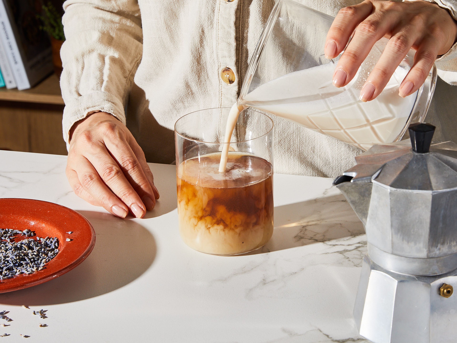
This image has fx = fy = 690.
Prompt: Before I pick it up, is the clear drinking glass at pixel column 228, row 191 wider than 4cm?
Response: Yes

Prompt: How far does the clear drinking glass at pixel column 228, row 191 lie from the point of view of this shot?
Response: The range from the camera to the clear drinking glass at pixel column 228, row 191 is 50.2cm.

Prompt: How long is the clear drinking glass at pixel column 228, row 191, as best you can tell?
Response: Judging from the image, the clear drinking glass at pixel column 228, row 191 is about 11.0cm long.

